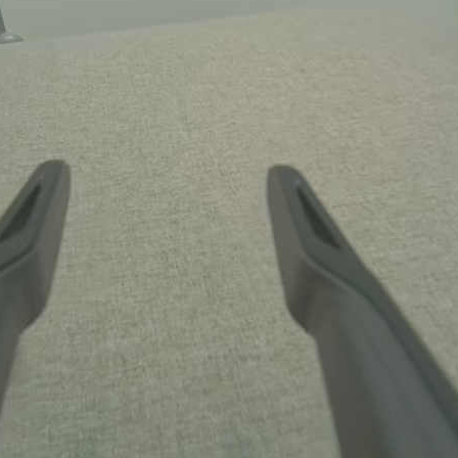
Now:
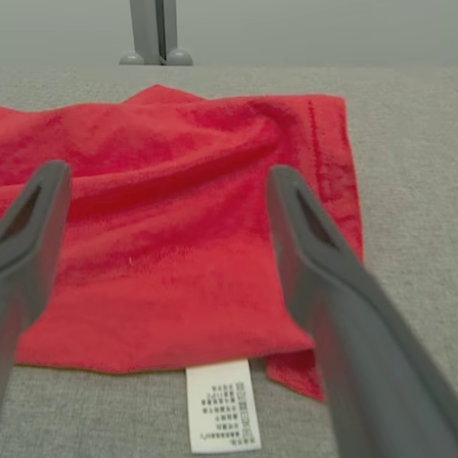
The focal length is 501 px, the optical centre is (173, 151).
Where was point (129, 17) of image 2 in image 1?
out of view
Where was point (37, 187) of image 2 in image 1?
on the gripper
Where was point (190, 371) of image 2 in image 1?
out of view
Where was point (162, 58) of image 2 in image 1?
out of view
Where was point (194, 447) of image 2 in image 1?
out of view
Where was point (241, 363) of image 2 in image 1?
out of view
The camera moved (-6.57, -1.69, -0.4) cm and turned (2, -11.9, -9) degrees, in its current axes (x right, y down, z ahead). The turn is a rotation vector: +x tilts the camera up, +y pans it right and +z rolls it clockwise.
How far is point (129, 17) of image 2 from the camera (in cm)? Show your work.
Match in image 1: out of view, so can't triangulate
Depth by eye ≈ 71.2 cm
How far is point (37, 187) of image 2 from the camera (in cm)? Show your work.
Match in image 1: it moves with the camera, so can't triangulate
Depth by eye ≈ 9.6 cm
